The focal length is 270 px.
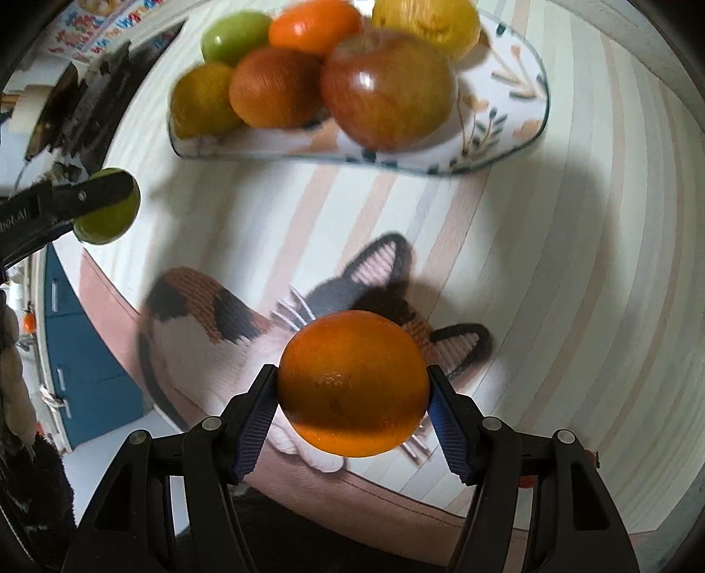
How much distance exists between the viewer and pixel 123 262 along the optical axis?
217 millimetres

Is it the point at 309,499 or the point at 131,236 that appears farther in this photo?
the point at 131,236

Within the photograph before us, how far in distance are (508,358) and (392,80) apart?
0.145 meters

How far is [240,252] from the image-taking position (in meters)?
0.170

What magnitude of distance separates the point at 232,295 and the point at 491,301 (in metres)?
0.161

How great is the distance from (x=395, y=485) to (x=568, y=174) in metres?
0.229

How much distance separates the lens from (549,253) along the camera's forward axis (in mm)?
120

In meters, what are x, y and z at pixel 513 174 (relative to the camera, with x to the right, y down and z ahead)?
(0.092, -0.070, 0.122)

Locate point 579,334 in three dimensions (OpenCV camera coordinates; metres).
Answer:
(0.133, 0.020, 0.117)

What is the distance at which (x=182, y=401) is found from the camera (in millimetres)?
201

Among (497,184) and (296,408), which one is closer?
(296,408)

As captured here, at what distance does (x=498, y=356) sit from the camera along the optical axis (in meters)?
0.132

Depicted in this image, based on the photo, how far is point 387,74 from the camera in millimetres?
77

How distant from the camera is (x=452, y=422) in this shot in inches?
2.91

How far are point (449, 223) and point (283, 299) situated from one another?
10.6cm

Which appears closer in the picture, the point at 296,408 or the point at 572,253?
the point at 296,408

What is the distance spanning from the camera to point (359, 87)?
82 mm
